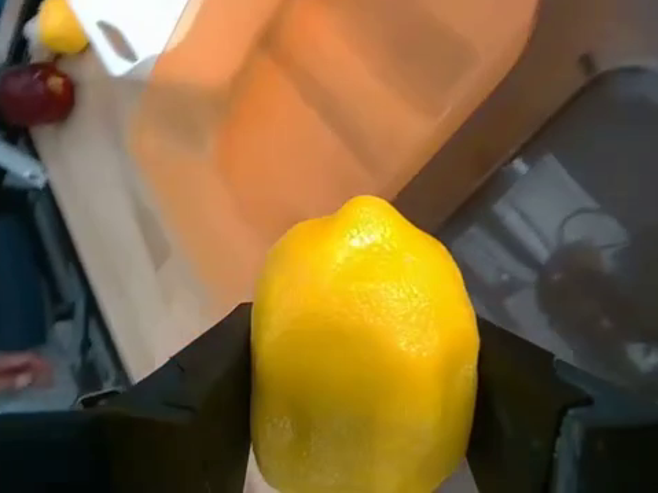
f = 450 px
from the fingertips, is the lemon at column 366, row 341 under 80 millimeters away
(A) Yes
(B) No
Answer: (A)
